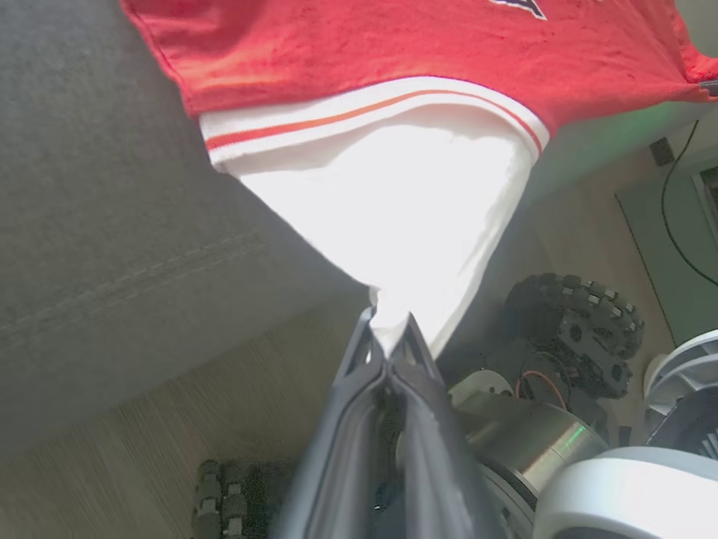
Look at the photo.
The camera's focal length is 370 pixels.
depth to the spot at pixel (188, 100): 12.6 cm
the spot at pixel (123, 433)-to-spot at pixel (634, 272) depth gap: 40.4 cm
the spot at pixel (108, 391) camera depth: 16.1 cm
